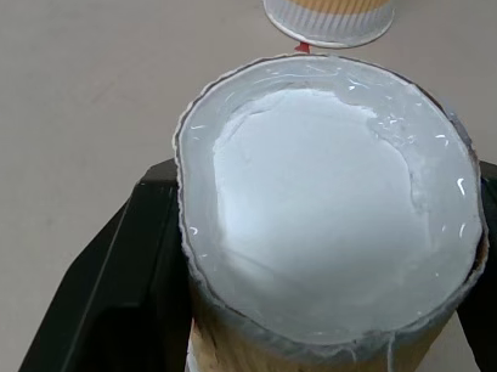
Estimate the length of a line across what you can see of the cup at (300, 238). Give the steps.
Physical span ≈ 4.4 cm
Edge pixels: (182, 246), (486, 227)
Span in pixels = √((486 - 182)² + (246 - 227)²) = 305 px
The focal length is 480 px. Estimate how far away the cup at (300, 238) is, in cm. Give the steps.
Distance from the camera = focal length · physical span / span in pixels = 480 · 4.4 / 305 = 6.9 cm
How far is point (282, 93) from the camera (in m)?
0.09
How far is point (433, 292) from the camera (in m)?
0.07
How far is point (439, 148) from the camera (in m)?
0.08
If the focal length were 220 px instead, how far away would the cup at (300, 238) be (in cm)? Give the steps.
Distance from the camera = focal length · physical span / span in pixels = 220 · 4.4 / 305 = 3.2 cm
